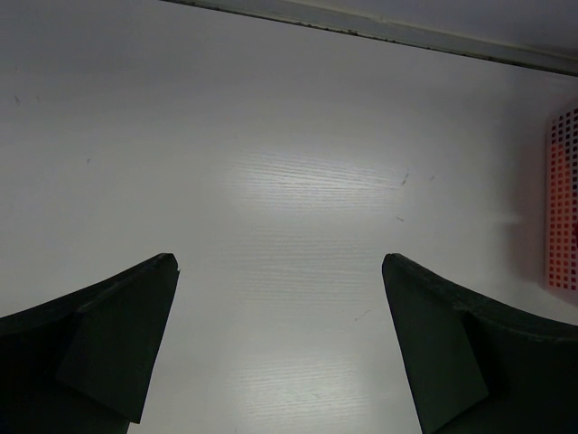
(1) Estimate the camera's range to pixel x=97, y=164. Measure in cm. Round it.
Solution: 39
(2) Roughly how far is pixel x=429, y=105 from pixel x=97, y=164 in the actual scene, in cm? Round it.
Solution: 44
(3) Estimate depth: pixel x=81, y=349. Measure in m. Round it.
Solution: 0.08
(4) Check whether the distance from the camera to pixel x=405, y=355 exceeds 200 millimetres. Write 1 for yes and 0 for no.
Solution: 0
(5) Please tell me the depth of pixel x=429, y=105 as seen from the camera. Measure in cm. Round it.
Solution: 49
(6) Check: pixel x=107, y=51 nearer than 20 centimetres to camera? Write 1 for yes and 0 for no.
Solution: 0
